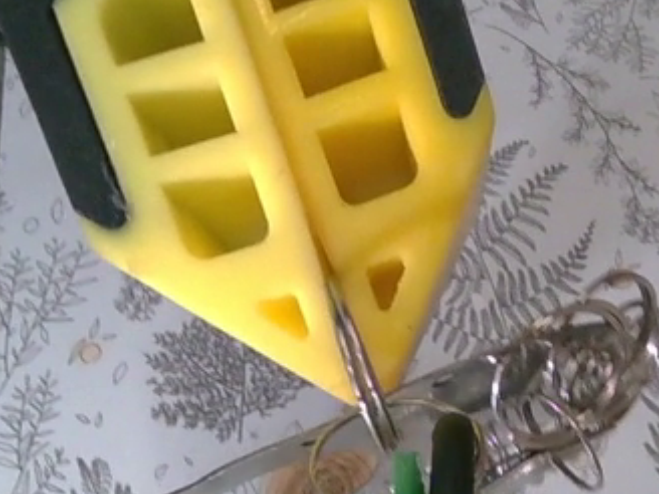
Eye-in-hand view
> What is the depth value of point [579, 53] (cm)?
Roughly 35.3 centimetres
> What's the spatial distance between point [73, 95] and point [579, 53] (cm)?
Roughly 30.5 centimetres
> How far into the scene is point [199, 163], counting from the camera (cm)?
Roughly 9.3 centimetres
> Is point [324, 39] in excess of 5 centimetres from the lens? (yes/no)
Yes
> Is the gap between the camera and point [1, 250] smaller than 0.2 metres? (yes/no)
No
